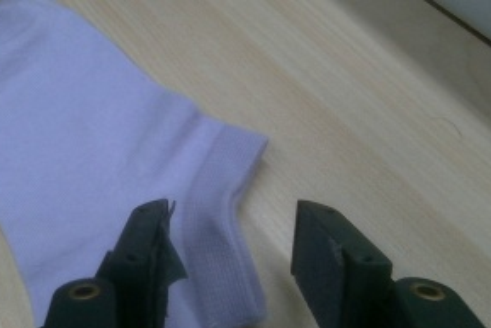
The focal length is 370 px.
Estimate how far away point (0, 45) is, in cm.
17.6
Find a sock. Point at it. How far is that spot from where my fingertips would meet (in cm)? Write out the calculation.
Where the fingertips would meet: pixel (227, 225), depth ≈ 11.2 cm
Sock: pixel (75, 141), depth ≈ 15.1 cm
Forward = object depth - fingertip depth = 15.1 - 11.2 = 3.9 cm
Right of the fingertips ≈ -5.9 cm
Down from the fingertips ≈ -3.2 cm
Straight-line distance = sqrt(forward^2 + right^2 + down^2) = sqrt(3.9^2 + (-5.9)^2 + (-3.2)^2) = 7.8 cm
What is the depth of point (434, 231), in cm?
12.3
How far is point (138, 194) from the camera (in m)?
0.128
